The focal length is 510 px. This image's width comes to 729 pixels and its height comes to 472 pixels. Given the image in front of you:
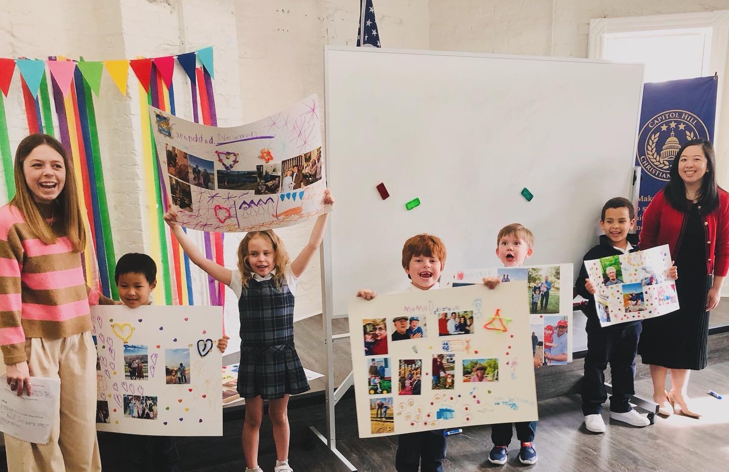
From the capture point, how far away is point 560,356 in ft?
7.25

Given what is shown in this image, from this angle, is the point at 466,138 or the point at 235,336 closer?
the point at 466,138

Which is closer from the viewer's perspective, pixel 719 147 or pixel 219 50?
pixel 219 50

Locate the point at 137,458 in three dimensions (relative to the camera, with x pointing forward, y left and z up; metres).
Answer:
(1.92, 0.85, -0.83)

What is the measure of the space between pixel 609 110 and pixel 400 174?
121 cm

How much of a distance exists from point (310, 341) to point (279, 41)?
2158mm

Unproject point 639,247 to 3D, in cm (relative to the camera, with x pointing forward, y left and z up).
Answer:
(262, -141, -6)

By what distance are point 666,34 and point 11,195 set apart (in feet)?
15.1

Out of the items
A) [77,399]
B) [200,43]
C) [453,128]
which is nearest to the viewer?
[77,399]

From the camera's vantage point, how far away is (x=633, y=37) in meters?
4.08

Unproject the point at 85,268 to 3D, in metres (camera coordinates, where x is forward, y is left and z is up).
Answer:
(2.60, 1.42, -0.17)

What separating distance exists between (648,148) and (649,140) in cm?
6

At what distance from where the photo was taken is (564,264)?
2.16 metres

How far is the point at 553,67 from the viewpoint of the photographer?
8.04 feet

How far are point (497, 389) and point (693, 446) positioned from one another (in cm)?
127

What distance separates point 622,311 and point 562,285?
0.39 meters

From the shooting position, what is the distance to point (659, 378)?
2.68 m

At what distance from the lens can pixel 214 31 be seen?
3.01 metres

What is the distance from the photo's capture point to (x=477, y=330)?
5.76ft

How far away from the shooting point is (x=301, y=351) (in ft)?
10.6

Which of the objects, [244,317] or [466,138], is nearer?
[244,317]

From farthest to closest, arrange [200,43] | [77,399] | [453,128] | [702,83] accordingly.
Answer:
[702,83], [200,43], [453,128], [77,399]

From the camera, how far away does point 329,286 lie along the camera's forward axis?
212 centimetres
